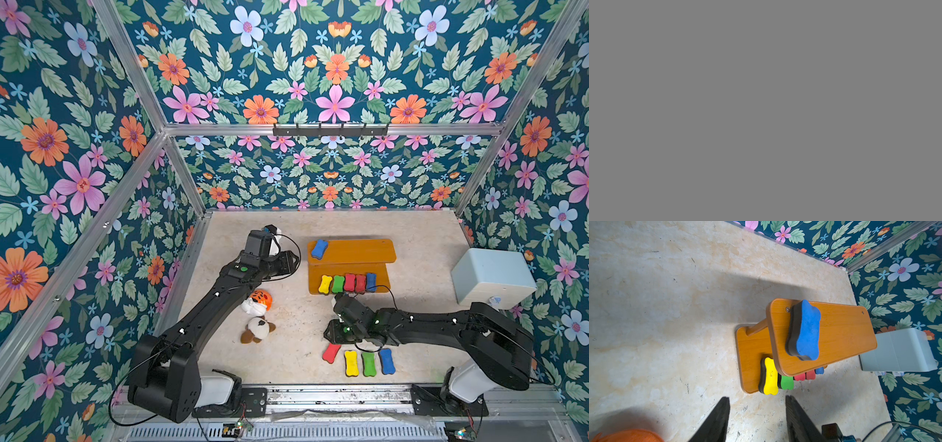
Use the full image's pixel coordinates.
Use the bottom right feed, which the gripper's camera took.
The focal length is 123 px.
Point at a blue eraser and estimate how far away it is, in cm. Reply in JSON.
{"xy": [806, 330], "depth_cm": 15.3}
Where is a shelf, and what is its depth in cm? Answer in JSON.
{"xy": [837, 331], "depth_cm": 22.4}
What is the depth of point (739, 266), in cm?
33.2
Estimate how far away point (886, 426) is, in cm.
52.5
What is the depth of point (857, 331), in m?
0.262
